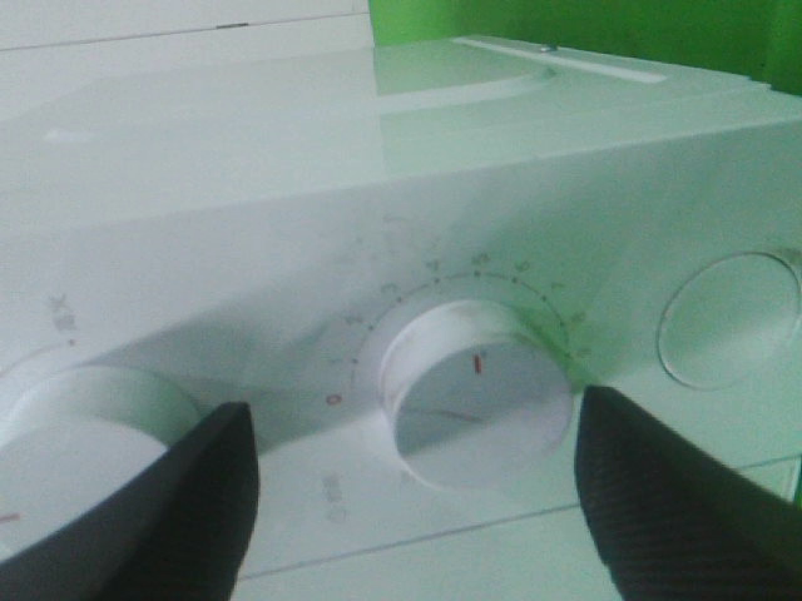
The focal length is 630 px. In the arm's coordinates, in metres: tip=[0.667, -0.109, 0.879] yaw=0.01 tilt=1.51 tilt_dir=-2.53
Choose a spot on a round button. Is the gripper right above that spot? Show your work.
Round button: at (729, 319)
Going straight down, the gripper lands at: (408, 440)
Offset right in the image ≈ -0.023 m (as if seen from straight overhead; perspective puts the point's pixel right of the landing spot)
Offset up in the image ≈ -0.002 m
Image right, in the arm's axes = (cos(yaw), sin(yaw)) = (cos(0.01), sin(0.01)) = (1.000, 0.010)
Image up, in the arm's axes = (-sin(yaw), cos(yaw)) = (-0.010, 1.000)
Move = offset right × image right + offset up × image up = -0.023 × (1.000, 0.010) + (-0.002) × (-0.010, 1.000) = (-0.023, -0.002) m
Goal = tip + move = (0.667, -0.109) + (-0.023, -0.002) = (0.644, -0.111) m
Distance to move = √((-0.023)² + (-0.002)²) = 0.023 m
Lined up (within 0.02 m)? 0.023 ≥ 0.02, so no
